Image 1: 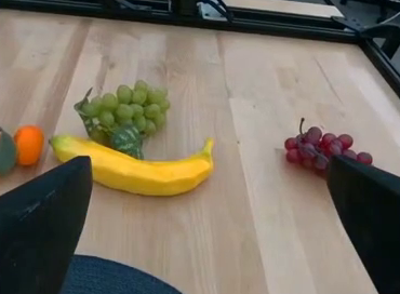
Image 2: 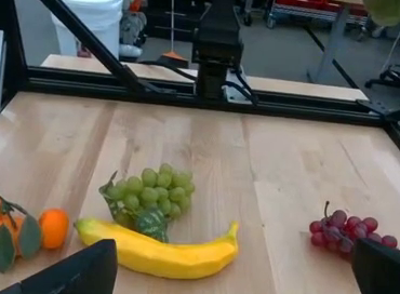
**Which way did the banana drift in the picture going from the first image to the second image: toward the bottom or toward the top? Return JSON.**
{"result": "toward the bottom"}

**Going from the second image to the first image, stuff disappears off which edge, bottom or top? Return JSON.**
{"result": "top"}

